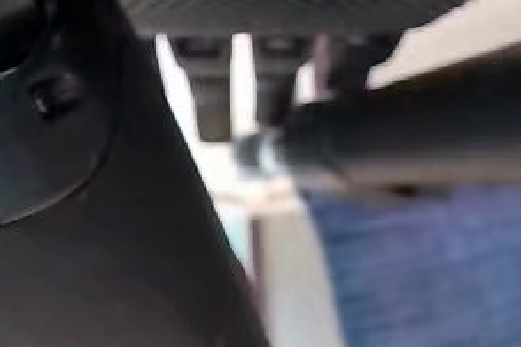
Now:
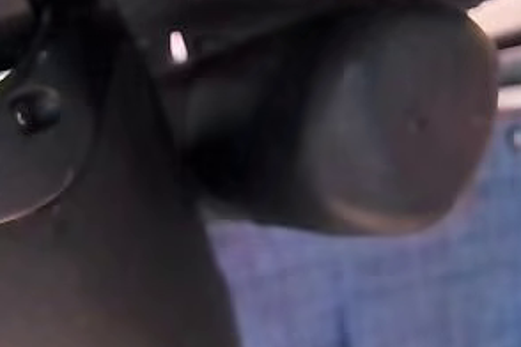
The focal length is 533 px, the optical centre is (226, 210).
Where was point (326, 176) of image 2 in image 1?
moved
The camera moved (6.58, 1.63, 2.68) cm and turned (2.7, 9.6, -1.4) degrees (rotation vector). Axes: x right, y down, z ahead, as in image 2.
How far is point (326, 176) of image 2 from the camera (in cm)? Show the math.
Match in image 1: it moved, so can't triangulate
Estimated depth ≈ 7.0 cm
